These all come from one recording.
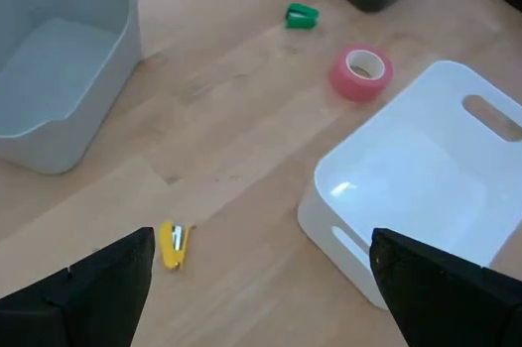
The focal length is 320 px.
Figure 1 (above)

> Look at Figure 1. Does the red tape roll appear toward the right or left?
Right.
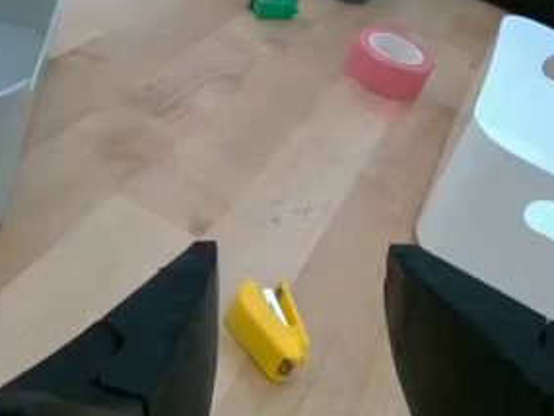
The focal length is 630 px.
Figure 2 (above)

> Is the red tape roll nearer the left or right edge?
Right.
